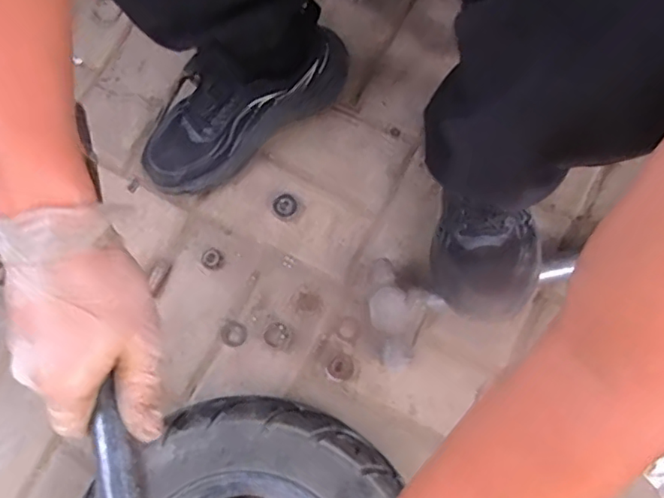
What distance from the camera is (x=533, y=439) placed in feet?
0.90

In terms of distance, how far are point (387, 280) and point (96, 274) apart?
0.38 meters

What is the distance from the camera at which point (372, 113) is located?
701 mm

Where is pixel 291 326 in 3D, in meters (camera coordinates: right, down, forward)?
(-0.046, 0.086, 0.628)

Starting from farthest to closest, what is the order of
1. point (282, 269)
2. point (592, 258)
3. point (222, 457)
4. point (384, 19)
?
point (384, 19)
point (282, 269)
point (222, 457)
point (592, 258)

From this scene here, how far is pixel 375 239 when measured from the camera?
0.66 metres

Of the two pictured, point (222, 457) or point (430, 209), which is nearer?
point (222, 457)

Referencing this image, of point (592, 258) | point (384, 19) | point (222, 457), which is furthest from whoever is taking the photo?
point (384, 19)

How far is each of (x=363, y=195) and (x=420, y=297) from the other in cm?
14.4

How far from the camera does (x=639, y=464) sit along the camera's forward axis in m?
0.25

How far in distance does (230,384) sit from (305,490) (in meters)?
0.15

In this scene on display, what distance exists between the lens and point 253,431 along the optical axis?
0.53m

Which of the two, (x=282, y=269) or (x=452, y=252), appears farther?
(x=282, y=269)

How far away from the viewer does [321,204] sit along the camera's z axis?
2.187ft

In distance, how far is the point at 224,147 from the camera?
635 mm

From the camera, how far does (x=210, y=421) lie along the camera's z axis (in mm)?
523

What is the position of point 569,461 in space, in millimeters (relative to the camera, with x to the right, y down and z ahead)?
(108, 97, 260)

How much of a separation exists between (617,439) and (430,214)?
431mm

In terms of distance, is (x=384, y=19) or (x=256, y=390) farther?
(x=384, y=19)

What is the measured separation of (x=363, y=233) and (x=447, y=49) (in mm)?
251

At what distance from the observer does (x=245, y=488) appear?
531mm

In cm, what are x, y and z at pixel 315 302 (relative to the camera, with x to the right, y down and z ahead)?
(-1.8, 6.0, 63.8)

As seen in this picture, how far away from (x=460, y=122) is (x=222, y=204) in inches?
13.91
